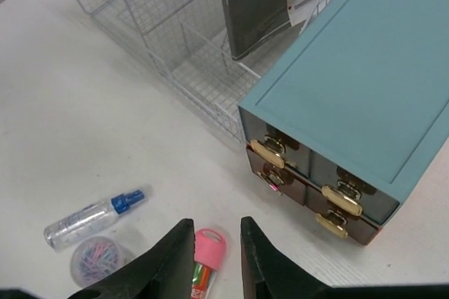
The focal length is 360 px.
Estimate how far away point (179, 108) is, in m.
0.521
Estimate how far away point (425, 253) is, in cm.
39.2
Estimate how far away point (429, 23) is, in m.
0.333
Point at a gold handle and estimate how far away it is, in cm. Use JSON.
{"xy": [330, 192], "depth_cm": 31.5}
